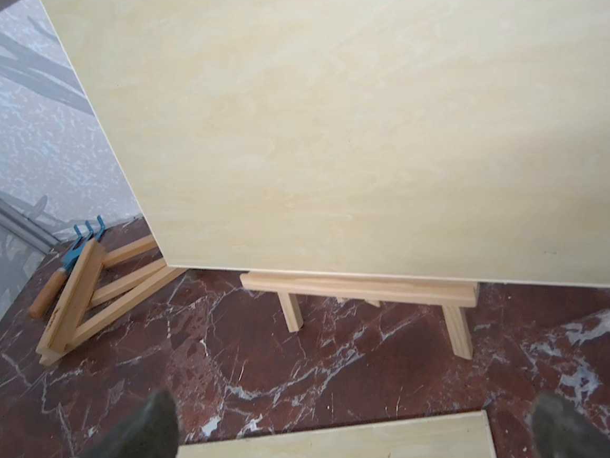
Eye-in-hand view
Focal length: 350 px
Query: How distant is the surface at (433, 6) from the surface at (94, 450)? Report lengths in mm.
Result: 219 millimetres
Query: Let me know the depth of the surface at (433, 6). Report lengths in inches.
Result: 7.2 inches
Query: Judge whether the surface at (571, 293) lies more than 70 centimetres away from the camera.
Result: no
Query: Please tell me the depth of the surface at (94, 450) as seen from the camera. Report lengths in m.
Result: 0.082 metres
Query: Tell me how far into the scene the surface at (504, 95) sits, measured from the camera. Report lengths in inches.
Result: 7.3 inches
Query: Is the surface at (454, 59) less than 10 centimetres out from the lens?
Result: no
